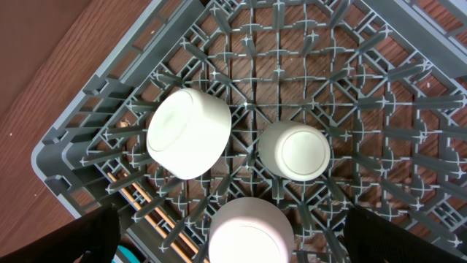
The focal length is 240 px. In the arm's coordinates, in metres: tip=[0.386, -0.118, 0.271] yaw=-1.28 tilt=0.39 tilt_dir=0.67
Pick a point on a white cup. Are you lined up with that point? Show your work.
White cup: pixel (188, 131)
Where the gripper would land: (257, 144)
Gap right in the picture ≈ -0.073 m
Gap up in the picture ≈ 0.023 m
Picture right, in the arm's axes = (cos(yaw), sin(yaw)) = (cos(-1.28), sin(-1.28)) = (0.287, -0.958)
Picture up, in the arm's axes = (-sin(yaw), cos(yaw)) = (0.958, 0.287)
Move = gap right × picture right + gap up × picture up = -0.073 × (0.287, -0.958) + 0.023 × (0.958, 0.287) = (0.001, 0.077) m
Target = tip + move = (0.386, -0.118) + (0.001, 0.077) = (0.387, -0.041) m
Distance to move = √(0.001² + 0.077²) = 0.077 m
Lined up (within 0.02 m)? 0.077 ≥ 0.02, so no
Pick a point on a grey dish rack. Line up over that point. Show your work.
Grey dish rack: pixel (93, 163)
Where the gripper would land: (257, 144)
Gap right in the picture ≈ -0.256 m
Gap up in the picture ≈ -0.037 m
Picture right, in the arm's axes = (cos(yaw), sin(yaw)) = (cos(-1.28), sin(-1.28)) = (0.287, -0.958)
Picture up, in the arm's axes = (-sin(yaw), cos(yaw)) = (0.958, 0.287)
Move = gap right × picture right + gap up × picture up = -0.256 × (0.287, -0.958) + (-0.037) × (0.958, 0.287) = (-0.109, 0.235) m
Target = tip + move = (0.386, -0.118) + (-0.109, 0.235) = (0.277, 0.117) m
Distance to move = √((-0.109)² + 0.235²) = 0.259 m
Lined up already (within 0.02 m)? 0.259 ≥ 0.02, so no
